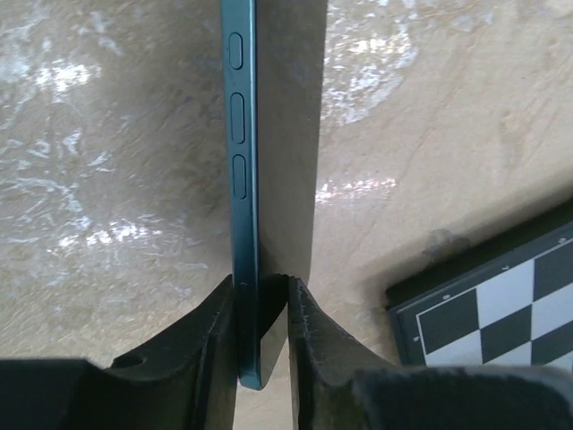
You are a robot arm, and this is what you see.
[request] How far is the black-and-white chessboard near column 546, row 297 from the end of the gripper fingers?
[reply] 0.178 m
